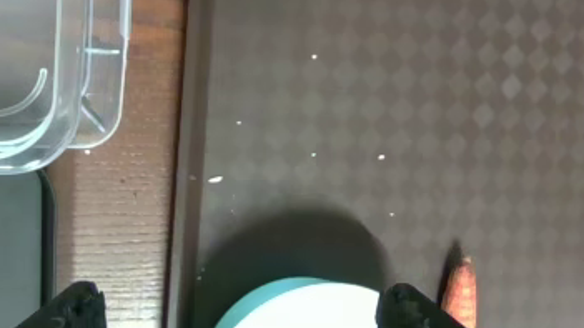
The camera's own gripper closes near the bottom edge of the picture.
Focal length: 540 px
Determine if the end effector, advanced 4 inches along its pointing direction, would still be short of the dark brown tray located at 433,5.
Yes
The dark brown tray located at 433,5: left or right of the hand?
right
